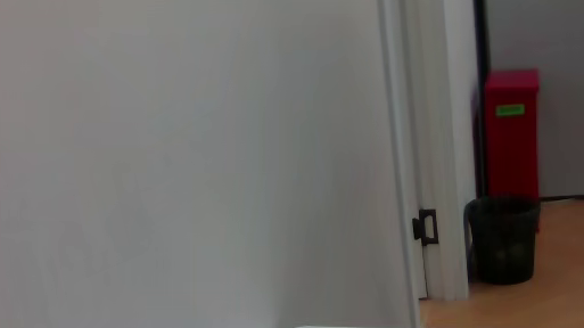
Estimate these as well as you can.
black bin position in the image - column 503, row 240
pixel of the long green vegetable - Not found
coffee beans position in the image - No coffee beans in this image
